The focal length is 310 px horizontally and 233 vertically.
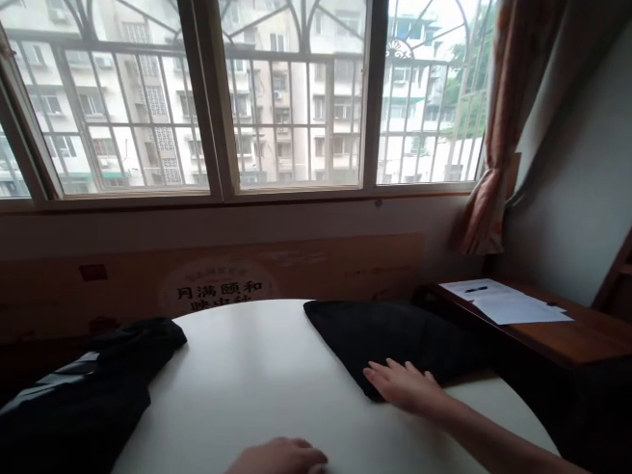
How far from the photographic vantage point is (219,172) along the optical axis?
4.555 ft

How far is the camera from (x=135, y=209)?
1356 millimetres

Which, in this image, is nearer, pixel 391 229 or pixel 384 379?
pixel 384 379

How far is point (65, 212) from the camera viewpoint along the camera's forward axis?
4.118 ft

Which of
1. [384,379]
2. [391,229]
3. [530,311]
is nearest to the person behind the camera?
[384,379]

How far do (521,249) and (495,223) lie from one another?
0.224 meters

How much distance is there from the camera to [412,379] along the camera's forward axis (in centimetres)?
45.2

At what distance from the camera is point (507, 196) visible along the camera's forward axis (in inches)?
67.48

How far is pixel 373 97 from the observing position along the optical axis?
1.478 metres

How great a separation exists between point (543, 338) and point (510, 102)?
4.502ft

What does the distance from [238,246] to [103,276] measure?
656 mm

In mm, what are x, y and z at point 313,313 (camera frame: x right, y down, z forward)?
(-6, 250, 737)

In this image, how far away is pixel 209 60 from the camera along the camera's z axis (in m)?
1.260

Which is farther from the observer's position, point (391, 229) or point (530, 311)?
point (391, 229)

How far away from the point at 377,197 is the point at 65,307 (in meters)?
1.698

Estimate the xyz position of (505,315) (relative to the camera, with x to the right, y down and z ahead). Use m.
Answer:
(0.750, 0.416, 1.247)

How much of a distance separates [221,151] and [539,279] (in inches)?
67.94

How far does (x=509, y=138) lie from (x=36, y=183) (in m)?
2.124

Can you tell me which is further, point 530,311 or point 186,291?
point 186,291

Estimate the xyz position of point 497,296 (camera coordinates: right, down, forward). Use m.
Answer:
(0.837, 0.369, 1.456)

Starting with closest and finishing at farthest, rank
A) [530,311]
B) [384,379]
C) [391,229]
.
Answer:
[384,379], [530,311], [391,229]

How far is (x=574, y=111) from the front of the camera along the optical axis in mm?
1462

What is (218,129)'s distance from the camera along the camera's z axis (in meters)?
1.343
